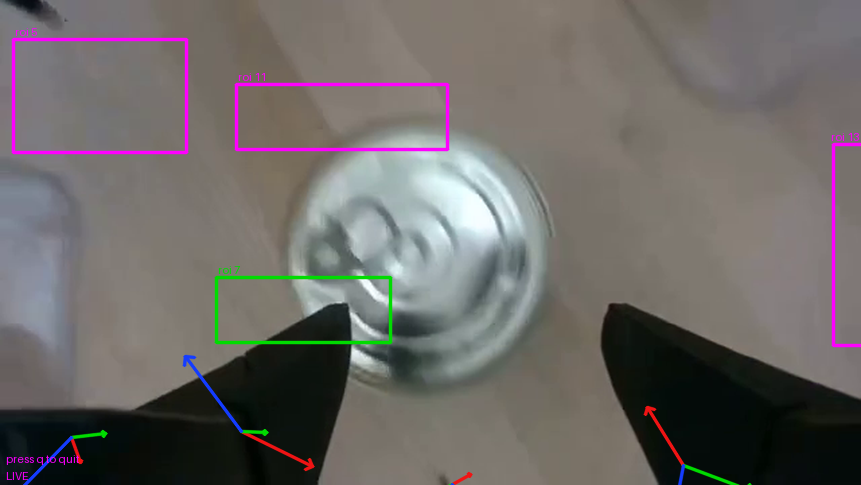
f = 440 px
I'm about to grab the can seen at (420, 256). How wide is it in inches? 4.1
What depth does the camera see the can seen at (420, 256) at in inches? 6.8
